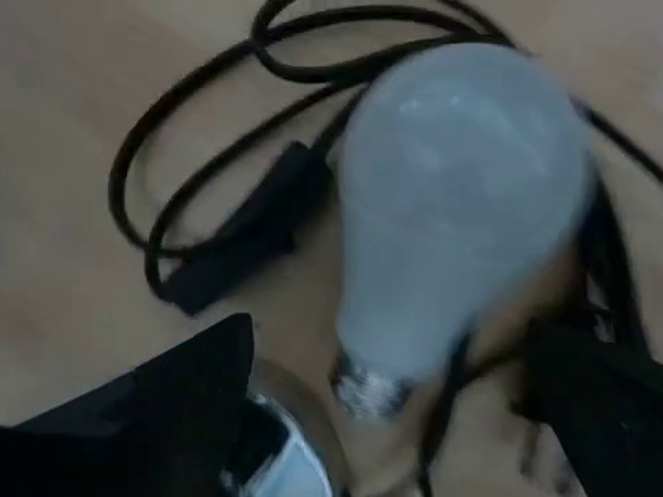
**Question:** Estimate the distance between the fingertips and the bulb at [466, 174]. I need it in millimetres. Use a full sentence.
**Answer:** From the end effector fingertips to the bulb at [466, 174] it is 41 millimetres.

